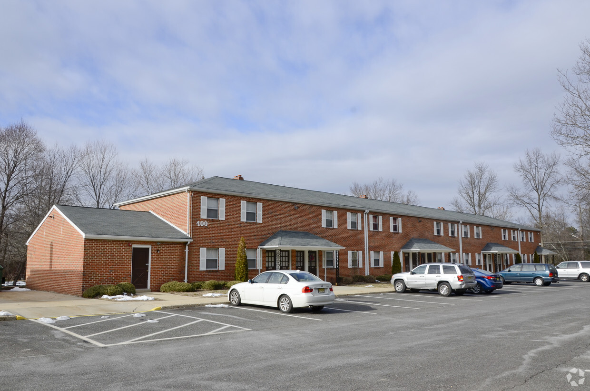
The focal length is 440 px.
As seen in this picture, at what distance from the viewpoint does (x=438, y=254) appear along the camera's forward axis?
4022 cm

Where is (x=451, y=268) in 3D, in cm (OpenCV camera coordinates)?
(791, 371, 2205)

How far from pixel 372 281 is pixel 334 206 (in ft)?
20.2

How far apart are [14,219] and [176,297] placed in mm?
25191

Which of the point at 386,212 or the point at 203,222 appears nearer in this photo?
the point at 203,222

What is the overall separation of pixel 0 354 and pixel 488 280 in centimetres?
2227

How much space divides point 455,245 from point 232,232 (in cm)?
2656

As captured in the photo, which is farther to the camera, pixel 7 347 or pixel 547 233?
pixel 547 233

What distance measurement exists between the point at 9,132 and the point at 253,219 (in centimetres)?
2531

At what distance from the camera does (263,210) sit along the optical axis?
27328 mm

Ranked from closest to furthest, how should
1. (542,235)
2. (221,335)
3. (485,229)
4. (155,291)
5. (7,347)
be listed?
1. (7,347)
2. (221,335)
3. (155,291)
4. (485,229)
5. (542,235)

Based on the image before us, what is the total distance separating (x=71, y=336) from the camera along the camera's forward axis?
1027cm

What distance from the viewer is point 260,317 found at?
1343 cm

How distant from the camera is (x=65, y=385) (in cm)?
614

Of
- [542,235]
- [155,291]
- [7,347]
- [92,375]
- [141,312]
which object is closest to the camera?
[92,375]

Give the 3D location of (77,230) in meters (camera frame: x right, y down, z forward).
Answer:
(-10.06, 1.63, 20.17)

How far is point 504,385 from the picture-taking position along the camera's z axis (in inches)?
238

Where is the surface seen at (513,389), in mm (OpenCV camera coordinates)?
(2938, 2614, 5867)

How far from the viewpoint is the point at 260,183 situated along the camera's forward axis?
3198 cm

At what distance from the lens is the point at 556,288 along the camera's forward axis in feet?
90.9

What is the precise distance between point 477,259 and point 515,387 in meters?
43.5

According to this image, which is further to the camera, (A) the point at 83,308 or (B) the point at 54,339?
(A) the point at 83,308

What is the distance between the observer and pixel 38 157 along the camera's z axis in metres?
38.5
